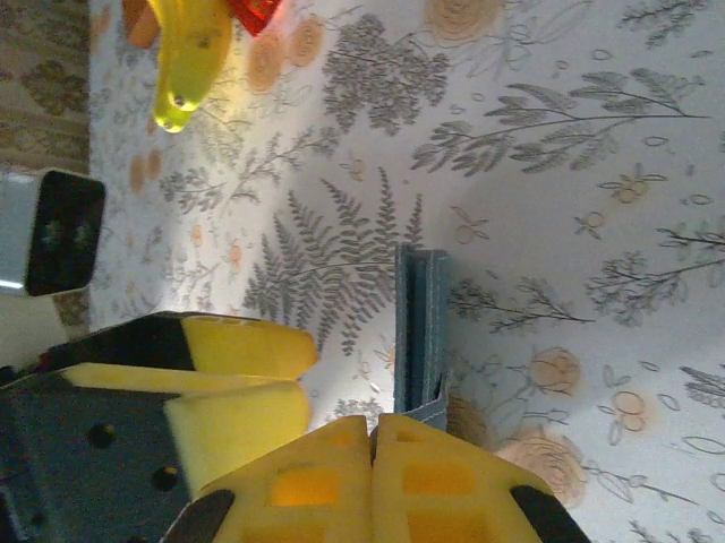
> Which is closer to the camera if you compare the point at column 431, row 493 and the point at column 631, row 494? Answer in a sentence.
The point at column 431, row 493 is closer to the camera.
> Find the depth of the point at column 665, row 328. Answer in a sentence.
It's 142 millimeters away.
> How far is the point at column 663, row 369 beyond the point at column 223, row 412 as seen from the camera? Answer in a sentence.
The point at column 663, row 369 is 36 millimeters farther back.
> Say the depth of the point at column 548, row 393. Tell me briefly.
Close to 167 millimeters.
